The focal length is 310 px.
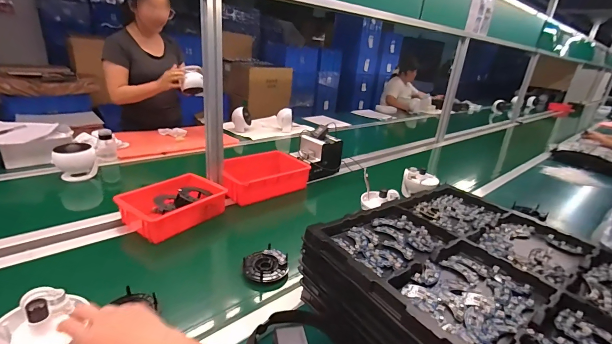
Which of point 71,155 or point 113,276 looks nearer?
point 113,276

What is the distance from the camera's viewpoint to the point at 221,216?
96.6 cm

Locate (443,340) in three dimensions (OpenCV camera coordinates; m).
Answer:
(0.172, 0.211, 0.392)

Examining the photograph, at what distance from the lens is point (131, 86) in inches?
56.66

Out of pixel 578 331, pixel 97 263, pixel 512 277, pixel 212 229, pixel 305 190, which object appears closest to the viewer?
pixel 578 331

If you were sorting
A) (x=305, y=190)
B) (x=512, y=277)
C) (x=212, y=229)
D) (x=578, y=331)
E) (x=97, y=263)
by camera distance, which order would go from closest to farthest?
(x=578, y=331) < (x=512, y=277) < (x=97, y=263) < (x=212, y=229) < (x=305, y=190)

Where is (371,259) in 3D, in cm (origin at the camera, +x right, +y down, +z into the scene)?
(11.7, 15.6, 56.0)

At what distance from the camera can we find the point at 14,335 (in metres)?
0.431

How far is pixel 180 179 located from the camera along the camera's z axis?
36.49 inches

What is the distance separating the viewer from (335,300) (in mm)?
565

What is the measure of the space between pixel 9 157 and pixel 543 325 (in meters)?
1.500

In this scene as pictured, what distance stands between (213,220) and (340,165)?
0.586 metres

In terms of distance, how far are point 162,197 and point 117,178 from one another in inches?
20.67

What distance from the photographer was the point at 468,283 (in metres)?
0.519

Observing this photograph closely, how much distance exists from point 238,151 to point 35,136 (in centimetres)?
86.0

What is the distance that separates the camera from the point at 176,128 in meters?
1.543

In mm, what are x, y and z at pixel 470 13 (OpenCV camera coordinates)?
(861, -833, 1635)

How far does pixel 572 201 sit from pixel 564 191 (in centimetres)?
6.4

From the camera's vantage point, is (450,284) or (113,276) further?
(113,276)

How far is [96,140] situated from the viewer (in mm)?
1241

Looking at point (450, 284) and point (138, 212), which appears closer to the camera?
point (450, 284)

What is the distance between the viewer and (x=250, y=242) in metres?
1.063

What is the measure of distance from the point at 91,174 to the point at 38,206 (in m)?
0.187
